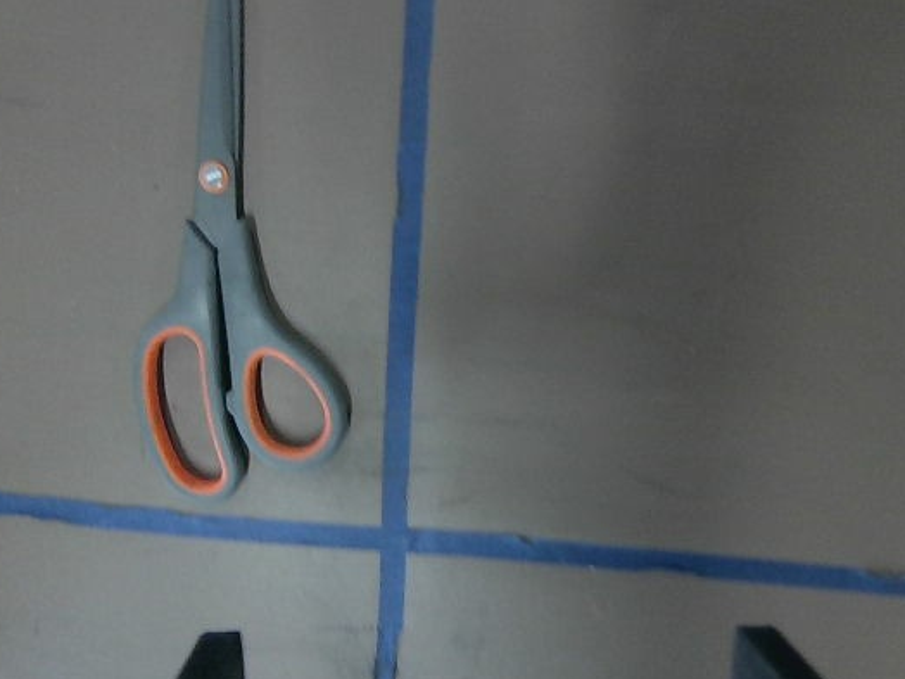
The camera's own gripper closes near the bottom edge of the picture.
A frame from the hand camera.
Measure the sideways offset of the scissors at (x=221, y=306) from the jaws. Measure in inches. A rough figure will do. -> left by 3 in
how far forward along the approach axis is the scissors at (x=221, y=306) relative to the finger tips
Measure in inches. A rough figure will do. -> 6 in
